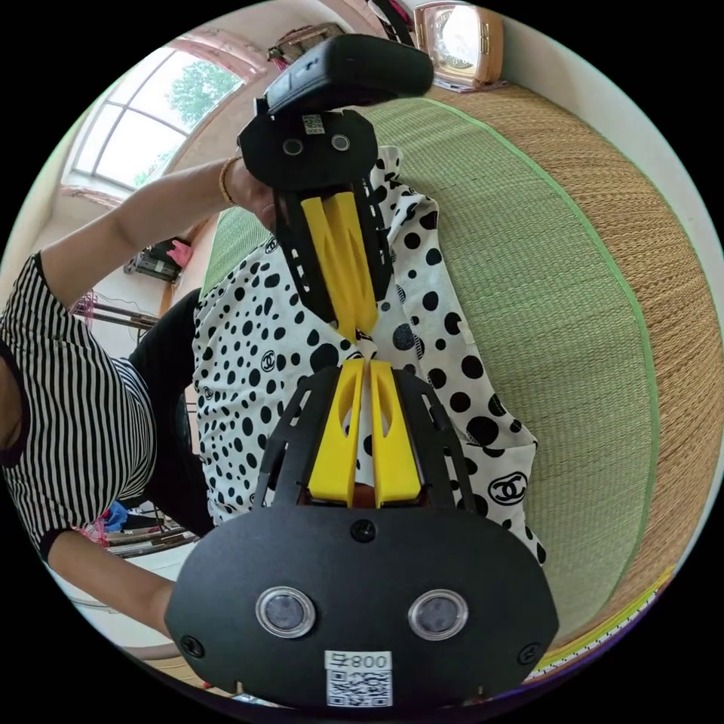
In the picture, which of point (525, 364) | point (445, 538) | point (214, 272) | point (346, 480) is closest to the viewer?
point (445, 538)

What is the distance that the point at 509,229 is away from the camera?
149 mm

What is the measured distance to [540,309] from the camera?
0.14 metres

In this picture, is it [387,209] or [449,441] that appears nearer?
[449,441]

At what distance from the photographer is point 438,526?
4.5cm

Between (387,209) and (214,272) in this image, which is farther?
(214,272)

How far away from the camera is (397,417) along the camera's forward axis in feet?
0.28

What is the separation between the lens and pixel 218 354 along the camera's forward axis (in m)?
0.34

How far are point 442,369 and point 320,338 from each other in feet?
0.45

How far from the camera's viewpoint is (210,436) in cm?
31.6

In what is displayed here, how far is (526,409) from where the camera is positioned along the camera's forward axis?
13.8 centimetres

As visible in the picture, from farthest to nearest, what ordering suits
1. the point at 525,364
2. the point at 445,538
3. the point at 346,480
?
the point at 525,364, the point at 346,480, the point at 445,538

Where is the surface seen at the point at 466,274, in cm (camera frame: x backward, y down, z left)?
(-16.9, -8.6, -9.7)

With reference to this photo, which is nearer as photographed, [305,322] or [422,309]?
[422,309]

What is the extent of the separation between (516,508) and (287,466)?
0.563 ft

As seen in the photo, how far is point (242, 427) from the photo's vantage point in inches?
11.12

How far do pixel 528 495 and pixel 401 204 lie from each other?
309mm

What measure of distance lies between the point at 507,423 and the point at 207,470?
0.47 metres

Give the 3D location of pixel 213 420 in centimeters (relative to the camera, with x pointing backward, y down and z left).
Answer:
(-32.2, 9.5, 26.6)

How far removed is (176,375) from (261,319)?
39.6cm

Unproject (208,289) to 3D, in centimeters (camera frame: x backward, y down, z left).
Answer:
(-39.0, -17.8, 34.8)

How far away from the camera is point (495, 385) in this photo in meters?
0.15

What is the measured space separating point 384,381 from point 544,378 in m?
0.14
